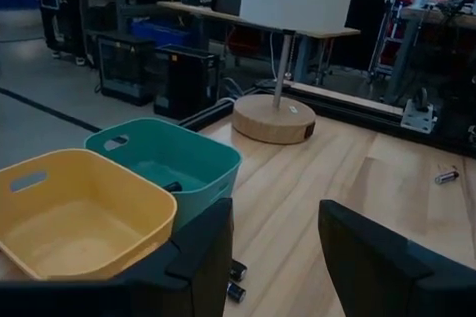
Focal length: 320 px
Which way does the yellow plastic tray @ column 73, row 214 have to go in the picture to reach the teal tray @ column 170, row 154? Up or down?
up
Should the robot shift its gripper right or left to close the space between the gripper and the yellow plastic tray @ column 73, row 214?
left
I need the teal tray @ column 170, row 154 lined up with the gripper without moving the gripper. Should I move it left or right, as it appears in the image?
right
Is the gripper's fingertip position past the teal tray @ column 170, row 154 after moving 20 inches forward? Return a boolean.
true
